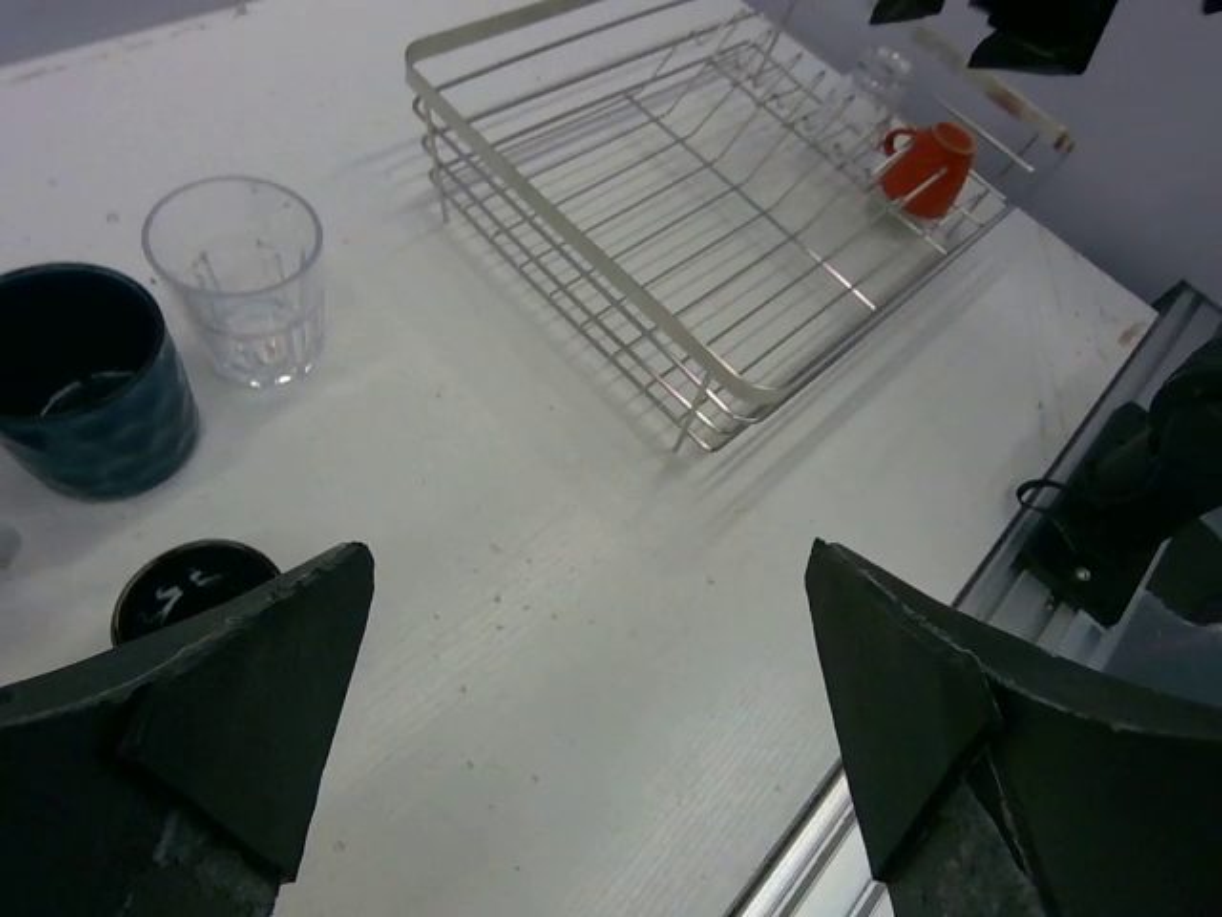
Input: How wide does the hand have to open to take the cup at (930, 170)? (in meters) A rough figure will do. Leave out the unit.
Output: 0.06
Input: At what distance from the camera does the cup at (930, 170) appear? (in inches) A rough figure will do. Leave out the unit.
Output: 23
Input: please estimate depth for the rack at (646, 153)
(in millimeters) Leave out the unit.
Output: 608
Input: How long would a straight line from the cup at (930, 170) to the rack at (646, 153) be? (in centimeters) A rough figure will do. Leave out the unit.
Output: 23
